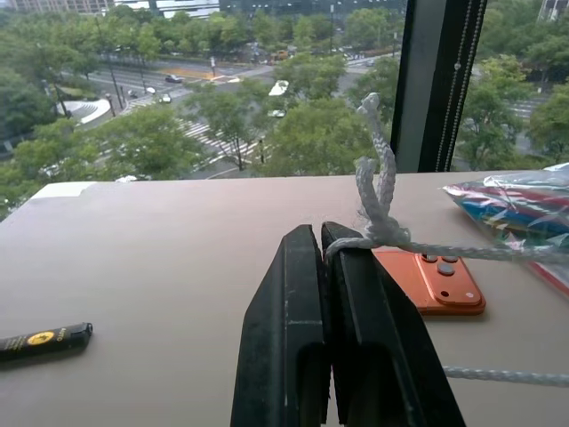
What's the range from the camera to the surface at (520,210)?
38.7 centimetres, roughly.
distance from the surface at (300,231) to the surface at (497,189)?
43.1 centimetres
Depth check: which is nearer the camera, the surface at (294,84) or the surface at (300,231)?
The surface at (300,231) is the nearer one.
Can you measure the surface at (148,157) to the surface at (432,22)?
I'd say 95.0 centimetres.
